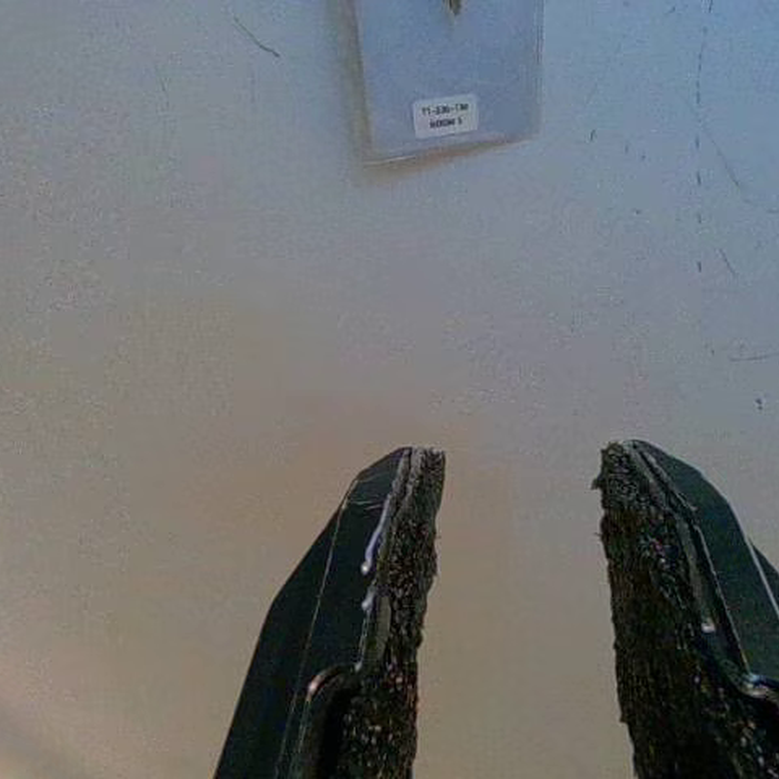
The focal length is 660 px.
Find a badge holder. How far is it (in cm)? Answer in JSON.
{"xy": [445, 73], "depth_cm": 19.0}
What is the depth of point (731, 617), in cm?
7.0
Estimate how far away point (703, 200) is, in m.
0.211
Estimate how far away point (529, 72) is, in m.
0.189
